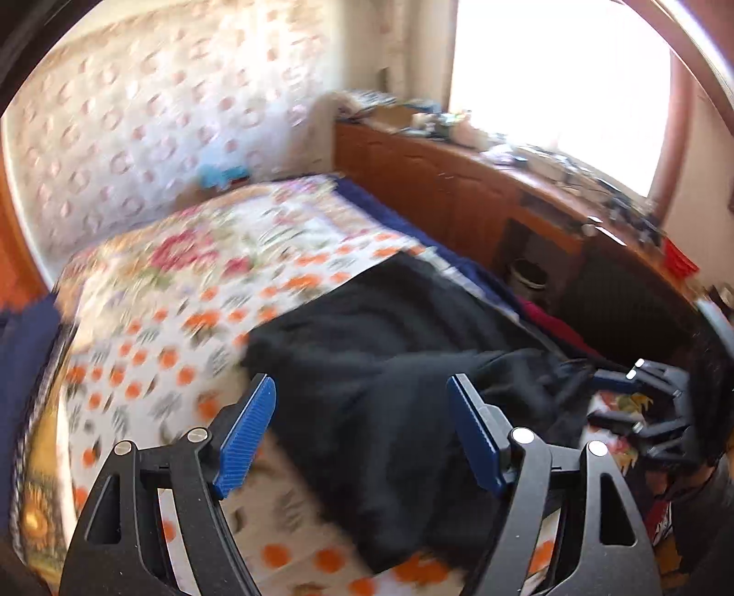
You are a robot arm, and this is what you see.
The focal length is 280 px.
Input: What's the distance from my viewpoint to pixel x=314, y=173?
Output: About 206.6 cm
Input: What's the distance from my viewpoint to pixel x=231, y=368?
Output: About 25.9 cm
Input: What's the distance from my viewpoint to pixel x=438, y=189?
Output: About 145.0 cm
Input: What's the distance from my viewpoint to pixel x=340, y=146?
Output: About 196.2 cm
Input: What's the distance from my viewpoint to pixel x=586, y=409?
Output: About 22.3 cm
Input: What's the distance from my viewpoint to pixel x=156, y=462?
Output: About 5.7 cm
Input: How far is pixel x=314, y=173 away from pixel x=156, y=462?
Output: About 232.5 cm
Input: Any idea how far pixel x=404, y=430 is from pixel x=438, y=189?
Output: About 152.2 cm
